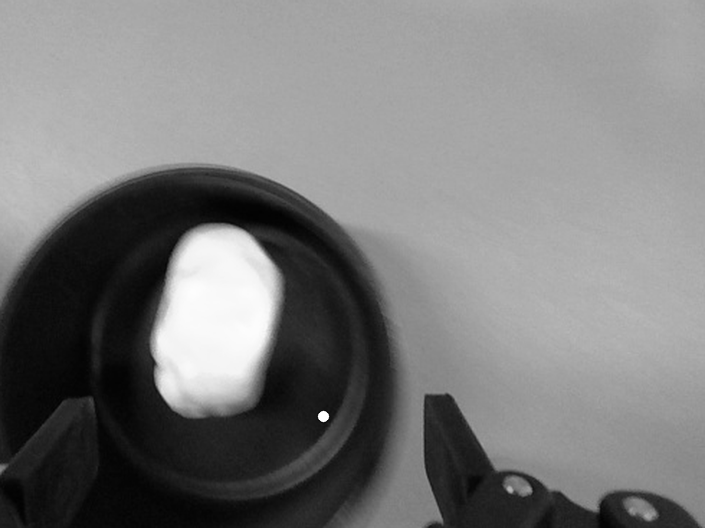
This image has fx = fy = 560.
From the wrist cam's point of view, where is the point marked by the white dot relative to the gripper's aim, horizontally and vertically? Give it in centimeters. right 2.5; down 6.4
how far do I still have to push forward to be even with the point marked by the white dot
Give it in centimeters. 11.5
